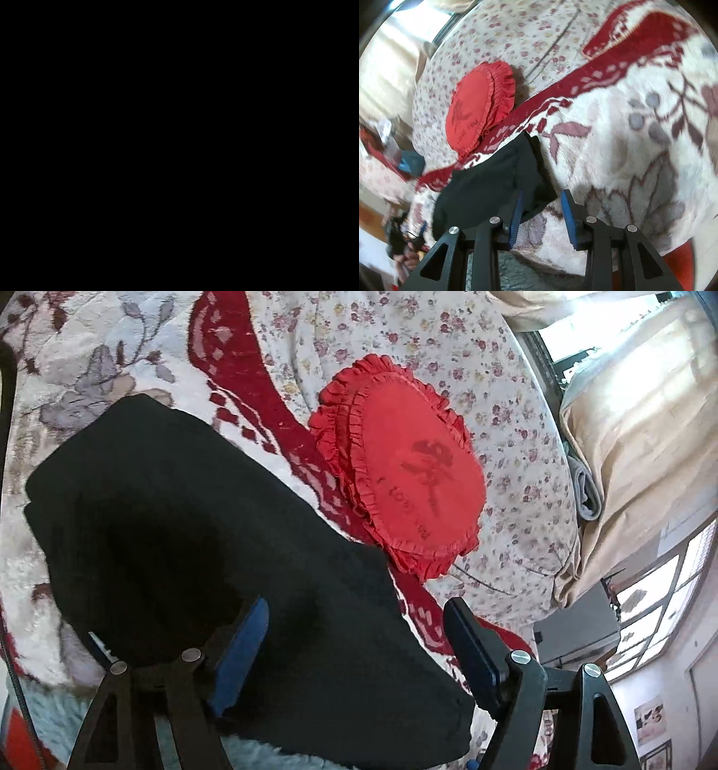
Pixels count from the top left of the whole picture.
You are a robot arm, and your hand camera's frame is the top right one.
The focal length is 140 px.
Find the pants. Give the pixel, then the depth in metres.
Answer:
(494, 179), 0.225 metres

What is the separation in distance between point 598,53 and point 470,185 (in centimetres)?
50.5

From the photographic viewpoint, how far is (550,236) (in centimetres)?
15.9

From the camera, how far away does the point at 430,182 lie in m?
0.585

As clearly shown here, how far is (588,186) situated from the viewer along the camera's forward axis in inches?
5.92

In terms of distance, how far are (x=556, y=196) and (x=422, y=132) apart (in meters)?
1.060

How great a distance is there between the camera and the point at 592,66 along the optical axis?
23.6cm

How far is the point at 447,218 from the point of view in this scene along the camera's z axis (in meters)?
0.298

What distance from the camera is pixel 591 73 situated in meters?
0.227

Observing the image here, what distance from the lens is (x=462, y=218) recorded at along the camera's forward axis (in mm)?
256

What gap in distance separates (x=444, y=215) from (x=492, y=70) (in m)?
0.507

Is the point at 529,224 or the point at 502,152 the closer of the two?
the point at 529,224

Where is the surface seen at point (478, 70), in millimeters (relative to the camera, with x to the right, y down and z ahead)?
(-233, -338, 415)

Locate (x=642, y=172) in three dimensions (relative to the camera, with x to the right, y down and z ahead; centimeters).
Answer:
(11.0, 1.5, 11.7)

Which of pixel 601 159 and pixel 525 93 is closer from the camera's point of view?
pixel 601 159

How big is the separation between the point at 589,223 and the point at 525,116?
273 millimetres

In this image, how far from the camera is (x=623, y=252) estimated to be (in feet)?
0.171

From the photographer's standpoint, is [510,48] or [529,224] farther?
[510,48]
